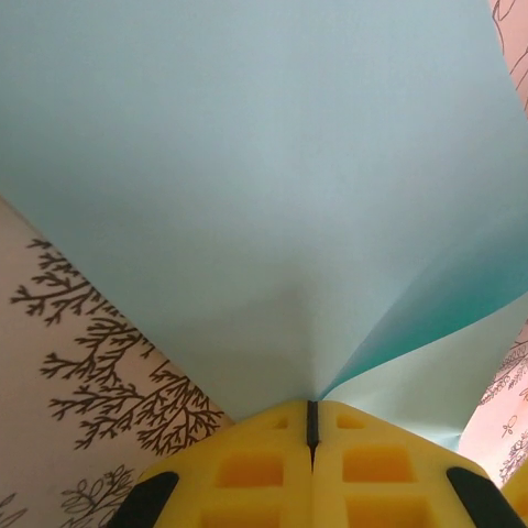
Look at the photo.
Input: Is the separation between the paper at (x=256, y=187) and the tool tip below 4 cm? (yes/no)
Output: no
